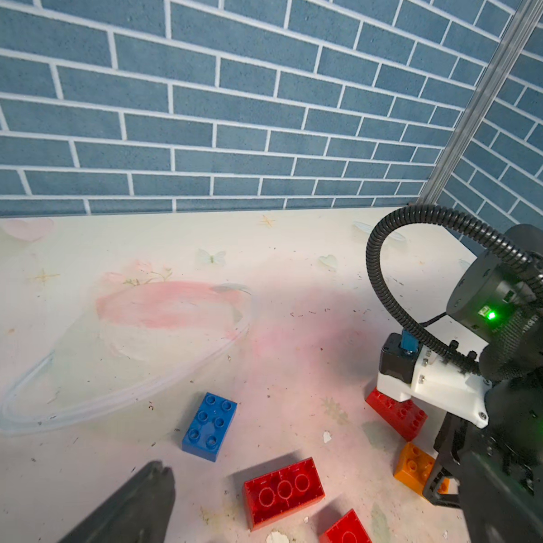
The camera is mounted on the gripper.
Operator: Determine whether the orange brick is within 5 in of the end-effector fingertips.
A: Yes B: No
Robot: B
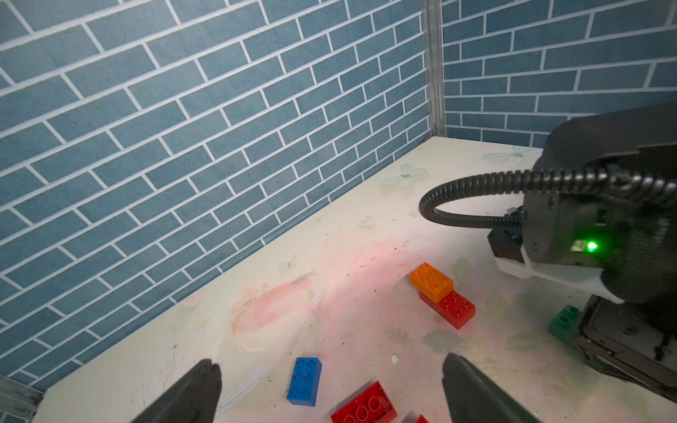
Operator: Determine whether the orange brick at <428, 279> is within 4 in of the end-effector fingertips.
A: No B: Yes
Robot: A
